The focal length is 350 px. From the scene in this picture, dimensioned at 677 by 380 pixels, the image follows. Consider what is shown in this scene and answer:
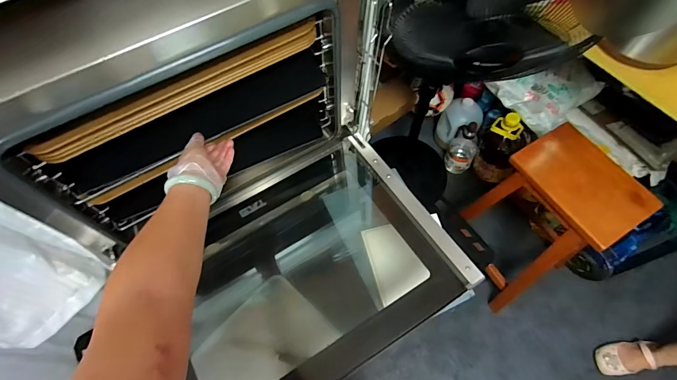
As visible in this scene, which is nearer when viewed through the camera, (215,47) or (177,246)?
(177,246)

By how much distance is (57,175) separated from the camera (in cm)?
54.0

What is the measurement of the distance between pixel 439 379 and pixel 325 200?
76.1 cm

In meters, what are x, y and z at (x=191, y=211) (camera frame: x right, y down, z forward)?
(-0.172, 0.025, 0.410)

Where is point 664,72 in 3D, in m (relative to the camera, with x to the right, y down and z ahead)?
(0.846, -0.306, 0.935)

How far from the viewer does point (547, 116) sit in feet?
4.22

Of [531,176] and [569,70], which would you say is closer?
[531,176]

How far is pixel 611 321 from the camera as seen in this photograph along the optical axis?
4.650 feet

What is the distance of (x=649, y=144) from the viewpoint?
129.1 centimetres

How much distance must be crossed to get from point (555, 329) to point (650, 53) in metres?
0.98

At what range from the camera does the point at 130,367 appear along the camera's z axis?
214 mm

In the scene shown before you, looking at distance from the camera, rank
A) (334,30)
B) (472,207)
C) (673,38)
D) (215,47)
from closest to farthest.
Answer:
(215,47) → (334,30) → (673,38) → (472,207)

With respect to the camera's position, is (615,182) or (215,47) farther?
(615,182)

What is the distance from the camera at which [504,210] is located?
1.52 m

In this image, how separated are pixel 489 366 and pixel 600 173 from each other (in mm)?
763

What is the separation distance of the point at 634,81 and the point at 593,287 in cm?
97.0

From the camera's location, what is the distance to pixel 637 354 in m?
1.24

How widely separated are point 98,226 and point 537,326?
4.835 feet

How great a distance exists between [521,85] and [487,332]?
94.7 centimetres

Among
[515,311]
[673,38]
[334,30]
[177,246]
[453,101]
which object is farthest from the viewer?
[453,101]

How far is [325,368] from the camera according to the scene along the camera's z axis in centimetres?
63.1

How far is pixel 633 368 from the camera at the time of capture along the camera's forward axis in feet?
4.03

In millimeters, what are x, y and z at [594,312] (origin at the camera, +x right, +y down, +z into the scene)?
(1035, 495, 1439)
